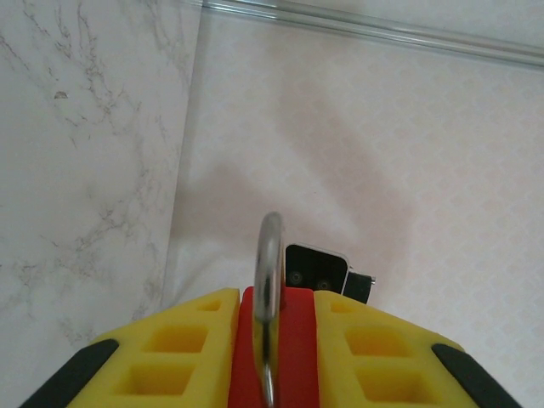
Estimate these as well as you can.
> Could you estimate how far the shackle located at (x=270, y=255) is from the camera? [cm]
6.4
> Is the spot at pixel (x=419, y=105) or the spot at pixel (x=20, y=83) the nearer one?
spot at pixel (x=20, y=83)
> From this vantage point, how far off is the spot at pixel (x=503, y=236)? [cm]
74.4
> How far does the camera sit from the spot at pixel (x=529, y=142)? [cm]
75.8
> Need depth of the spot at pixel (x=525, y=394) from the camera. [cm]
73.8
